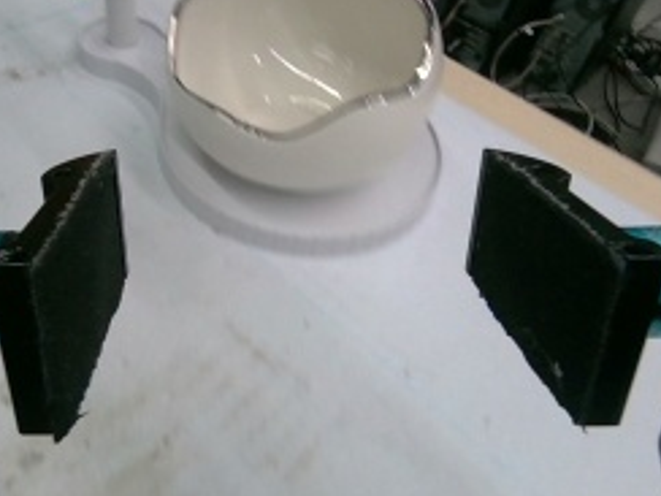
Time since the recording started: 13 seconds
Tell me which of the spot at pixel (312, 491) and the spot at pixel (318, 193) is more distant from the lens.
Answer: The spot at pixel (318, 193) is farther.
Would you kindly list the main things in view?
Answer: There is a white bowl with a shiny wavy rim on a white round base, two black gripper jaws, a pale tabletop and some cables in the background.
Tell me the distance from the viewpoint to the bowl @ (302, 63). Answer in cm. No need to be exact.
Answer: 33 centimetres.
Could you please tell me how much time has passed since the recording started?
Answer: 13 seconds have passed since the recording started.
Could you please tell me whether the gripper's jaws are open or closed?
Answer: Open
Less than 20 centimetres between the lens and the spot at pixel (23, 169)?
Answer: No.
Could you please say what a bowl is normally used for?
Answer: Holding food or liquids
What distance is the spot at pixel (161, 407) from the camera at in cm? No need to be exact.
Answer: It's 23 centimetres away.
